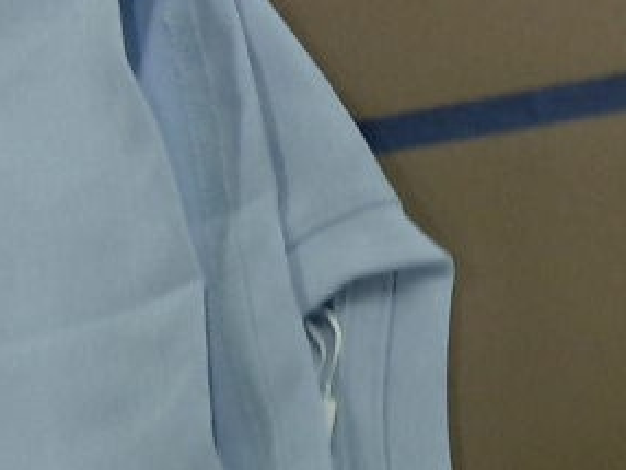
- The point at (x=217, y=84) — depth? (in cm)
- 27.0 centimetres
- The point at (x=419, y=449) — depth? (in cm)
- 22.2 centimetres
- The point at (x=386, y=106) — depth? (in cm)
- 25.3 centimetres
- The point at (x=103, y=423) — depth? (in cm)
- 24.6 centimetres
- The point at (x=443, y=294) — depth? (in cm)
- 23.2 centimetres
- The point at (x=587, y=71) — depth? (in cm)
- 23.7 centimetres
